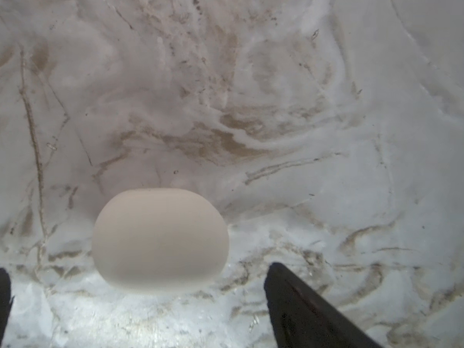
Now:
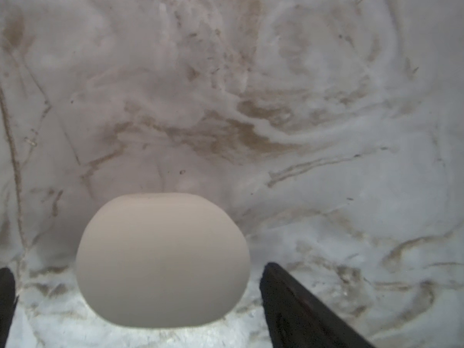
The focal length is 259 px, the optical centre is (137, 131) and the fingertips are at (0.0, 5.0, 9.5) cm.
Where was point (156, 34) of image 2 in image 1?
[155, 61]
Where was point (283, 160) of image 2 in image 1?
[257, 163]
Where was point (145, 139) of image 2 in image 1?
[145, 145]
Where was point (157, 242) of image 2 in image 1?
[156, 224]
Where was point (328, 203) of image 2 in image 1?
[294, 198]
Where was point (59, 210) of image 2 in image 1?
[74, 204]
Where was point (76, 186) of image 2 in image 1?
[88, 184]
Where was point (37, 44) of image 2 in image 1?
[59, 68]
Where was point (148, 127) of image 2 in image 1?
[148, 135]
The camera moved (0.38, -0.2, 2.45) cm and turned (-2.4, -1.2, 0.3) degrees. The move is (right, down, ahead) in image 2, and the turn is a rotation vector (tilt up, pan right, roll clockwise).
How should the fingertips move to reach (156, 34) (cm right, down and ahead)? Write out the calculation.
In image 1: (155, 61)
Lens distortion: small
Corrected for the turn = (155, 61) rotated by (2.4, 1.2, -0.3) degrees = (160, 49)
Disparity in y = 49 - 34 = 15 px
Pixels from centre = 49 - 131 = -82 px
Depth = (focal length * move down - pixels from centre * move ahead) / disparity = (259 * (-0.2) - (-82) * 2.45) / 15 = (-51.8 - (-200.9)) / 15 = 149.1 / 15 = 9.9 cm
Right of the camera ~ 0.8 cm
Down from the camera ~ -3.5 cm
Offset = (right, down, depth) - fingertips = (0.8, -3.5, 9.9) - (0.0, 5.0, 9.5) = (0.8, -8.5, 0.4) cm
Is that point where the fingertips would close? no
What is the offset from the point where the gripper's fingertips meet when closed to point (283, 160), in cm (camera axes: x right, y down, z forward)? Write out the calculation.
In image 1: (257, 163)
Lens distortion: small
Corrected for the turn = (257, 163) rotated by (2.4, 1.2, -0.3) degrees = (263, 152)
Disparity in x = 263 - 283 = -20 px
Pixels from centre = 263 - 137 = 126 px
Depth = (focal length * move right - pixels from centre * move ahead) / disparity = (259 * 0.38 - 126 * 2.45) / (-20) = (98.42 - 308.7) / (-20) = -210.28 / (-20) = 10.5 cm
Right of the camera = (x - centre x) * depth / focal length = (283 - 137) * 10.5 / 259 = 5.9 cm
Down from the camera = (y - centre y) * depth / focal length = (160 - 131) * 10.5 / 259 = 1.2 cm
Offset = (right, down, depth) - fingertips = (5.9, 1.2, 10.5) - (0.0, 5.0, 9.5) = (5.9, -3.8, 1.0) cm
Is that point where the fingertips would close? no
